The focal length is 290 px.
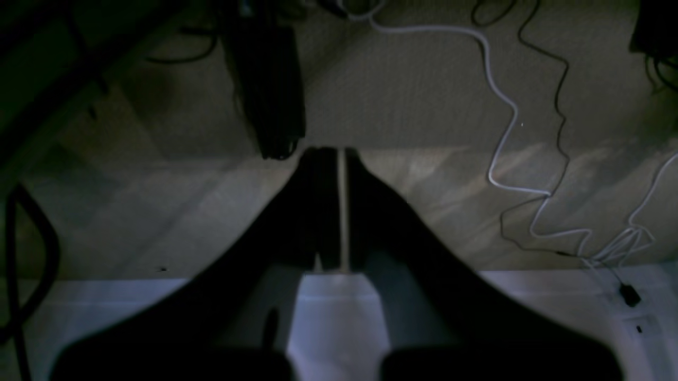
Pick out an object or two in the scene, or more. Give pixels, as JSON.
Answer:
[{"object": "white cable", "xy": [506, 134]}]

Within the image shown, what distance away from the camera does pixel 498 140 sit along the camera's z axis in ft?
2.402

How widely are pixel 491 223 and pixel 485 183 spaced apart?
0.674ft

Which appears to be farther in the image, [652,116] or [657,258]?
[657,258]

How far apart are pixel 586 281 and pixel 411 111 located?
117.5cm

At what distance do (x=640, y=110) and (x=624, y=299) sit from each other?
34.10 inches

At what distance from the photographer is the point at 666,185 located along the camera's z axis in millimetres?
870

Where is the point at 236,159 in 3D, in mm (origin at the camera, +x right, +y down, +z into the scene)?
(-264, -82, 747)

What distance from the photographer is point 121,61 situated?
0.532 feet

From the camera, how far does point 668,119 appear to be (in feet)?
2.302

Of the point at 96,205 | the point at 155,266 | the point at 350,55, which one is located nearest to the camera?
the point at 350,55

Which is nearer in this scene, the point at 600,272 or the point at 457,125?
the point at 457,125

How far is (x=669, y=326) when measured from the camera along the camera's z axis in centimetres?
110.1

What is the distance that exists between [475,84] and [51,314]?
1686mm

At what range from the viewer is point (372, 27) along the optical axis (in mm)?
536

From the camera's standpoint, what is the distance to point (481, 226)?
984mm

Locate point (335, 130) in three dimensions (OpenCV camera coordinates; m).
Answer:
(-0.009, -0.145, 0.696)

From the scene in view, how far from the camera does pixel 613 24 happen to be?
54.3 cm
